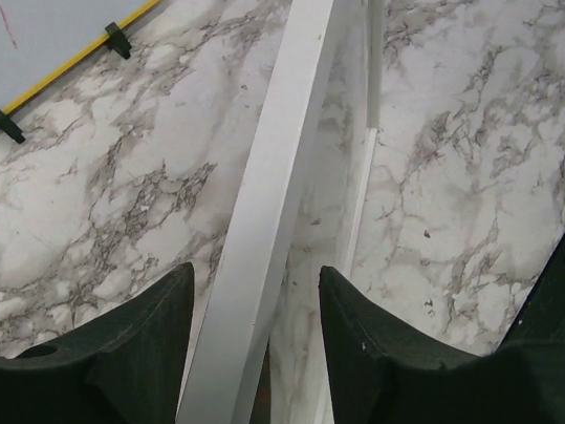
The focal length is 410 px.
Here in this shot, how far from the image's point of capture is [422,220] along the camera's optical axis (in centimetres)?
48.8

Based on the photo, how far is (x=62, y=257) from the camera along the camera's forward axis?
1.331 feet

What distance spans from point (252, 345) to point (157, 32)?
1.570ft

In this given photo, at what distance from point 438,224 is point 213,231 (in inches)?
10.43

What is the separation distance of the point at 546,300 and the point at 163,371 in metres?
0.523

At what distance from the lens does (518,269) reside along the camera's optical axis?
49.4cm

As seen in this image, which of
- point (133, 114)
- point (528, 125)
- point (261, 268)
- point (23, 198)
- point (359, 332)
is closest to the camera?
point (359, 332)

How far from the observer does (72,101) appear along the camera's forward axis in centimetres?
45.1

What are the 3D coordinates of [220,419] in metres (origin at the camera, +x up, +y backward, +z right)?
(-0.054, -0.104, -0.016)

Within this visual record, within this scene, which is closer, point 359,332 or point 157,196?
point 359,332

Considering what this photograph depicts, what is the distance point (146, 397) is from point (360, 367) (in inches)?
1.88

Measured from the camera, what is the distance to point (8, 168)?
0.420 m

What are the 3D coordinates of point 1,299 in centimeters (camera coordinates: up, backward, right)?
(-8.5, -38.6, -27.2)

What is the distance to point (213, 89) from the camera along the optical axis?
19.10 inches

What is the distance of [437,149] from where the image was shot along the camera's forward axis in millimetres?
518

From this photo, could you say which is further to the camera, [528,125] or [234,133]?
[528,125]

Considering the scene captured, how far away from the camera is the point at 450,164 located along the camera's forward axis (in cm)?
51.6

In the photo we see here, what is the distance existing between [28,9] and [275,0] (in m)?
0.286

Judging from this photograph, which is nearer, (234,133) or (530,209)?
(234,133)

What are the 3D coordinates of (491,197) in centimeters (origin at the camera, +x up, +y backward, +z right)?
(1.7, -51.3, 25.9)

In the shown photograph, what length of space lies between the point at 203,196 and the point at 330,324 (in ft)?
1.156

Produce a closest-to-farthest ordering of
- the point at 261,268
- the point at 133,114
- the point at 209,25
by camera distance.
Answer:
the point at 261,268 < the point at 133,114 < the point at 209,25

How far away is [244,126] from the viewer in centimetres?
48.0
